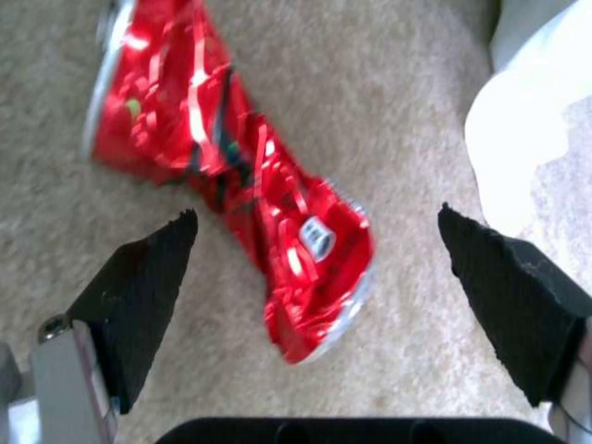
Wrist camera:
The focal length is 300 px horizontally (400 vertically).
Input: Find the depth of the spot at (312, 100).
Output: 7.4 inches
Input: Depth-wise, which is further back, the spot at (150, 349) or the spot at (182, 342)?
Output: the spot at (182, 342)
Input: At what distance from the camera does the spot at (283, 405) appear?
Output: 6.3 inches
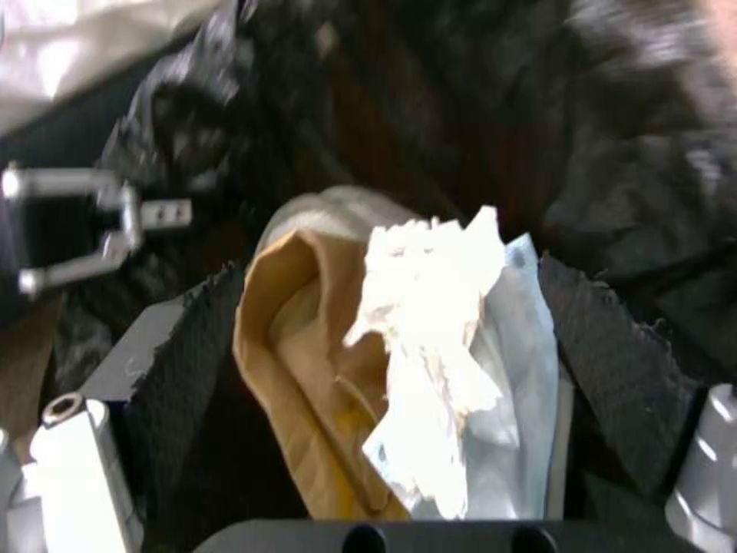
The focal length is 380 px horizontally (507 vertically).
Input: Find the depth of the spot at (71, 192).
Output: 8.5 inches
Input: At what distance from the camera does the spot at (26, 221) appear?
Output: 7.9 inches
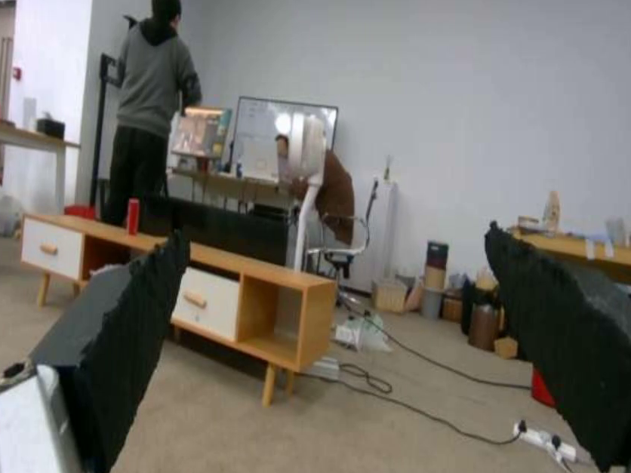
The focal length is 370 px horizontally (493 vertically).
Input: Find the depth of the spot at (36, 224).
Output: 74.1 inches
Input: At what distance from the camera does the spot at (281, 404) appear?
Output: 57.6 inches
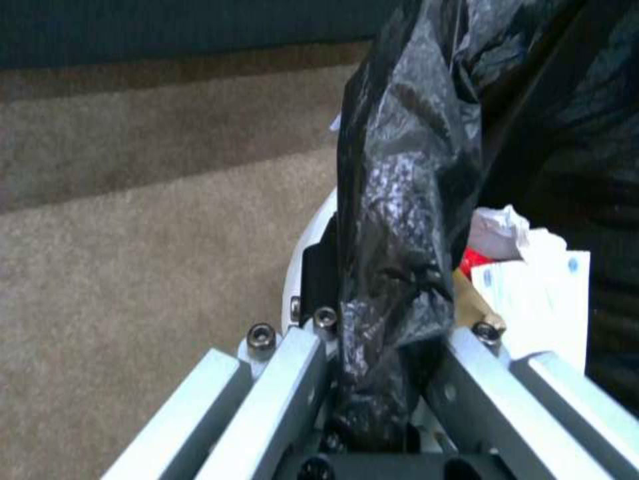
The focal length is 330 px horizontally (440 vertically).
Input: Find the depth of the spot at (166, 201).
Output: 17.2 inches
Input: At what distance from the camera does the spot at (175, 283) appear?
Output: 16.2 inches
